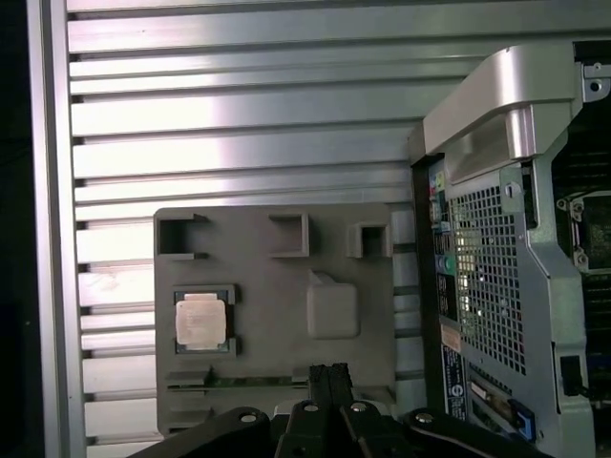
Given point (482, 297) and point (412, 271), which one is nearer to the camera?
point (482, 297)

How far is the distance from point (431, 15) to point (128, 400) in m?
0.463

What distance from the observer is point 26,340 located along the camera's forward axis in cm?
113.6

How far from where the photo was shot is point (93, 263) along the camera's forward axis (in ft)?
1.149

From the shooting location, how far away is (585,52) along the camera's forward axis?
0.189 metres

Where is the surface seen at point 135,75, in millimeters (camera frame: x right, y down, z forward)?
(-160, -150, 355)

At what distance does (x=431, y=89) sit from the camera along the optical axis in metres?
0.359

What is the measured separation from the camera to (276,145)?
35.5 centimetres

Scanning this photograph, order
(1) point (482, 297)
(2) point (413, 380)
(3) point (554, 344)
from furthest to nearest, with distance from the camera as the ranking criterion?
1. (2) point (413, 380)
2. (1) point (482, 297)
3. (3) point (554, 344)

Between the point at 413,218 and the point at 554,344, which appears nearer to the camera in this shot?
the point at 554,344

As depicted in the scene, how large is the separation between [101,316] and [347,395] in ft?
0.976

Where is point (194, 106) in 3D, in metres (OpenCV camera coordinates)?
(-0.104, -0.120, 0.355)

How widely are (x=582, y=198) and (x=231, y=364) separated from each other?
0.352 meters

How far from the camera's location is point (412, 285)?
1.166ft

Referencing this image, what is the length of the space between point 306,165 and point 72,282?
24.4cm

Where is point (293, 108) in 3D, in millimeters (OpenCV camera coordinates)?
(-10, -119, 356)

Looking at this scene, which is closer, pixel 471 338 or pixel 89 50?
pixel 471 338

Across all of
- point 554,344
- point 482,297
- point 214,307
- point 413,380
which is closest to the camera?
point 554,344

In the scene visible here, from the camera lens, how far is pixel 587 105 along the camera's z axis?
0.195m

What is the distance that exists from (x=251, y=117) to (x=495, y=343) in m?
0.274

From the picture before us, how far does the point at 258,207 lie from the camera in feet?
1.139

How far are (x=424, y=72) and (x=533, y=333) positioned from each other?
0.262 m

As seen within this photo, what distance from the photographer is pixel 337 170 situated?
35.6cm
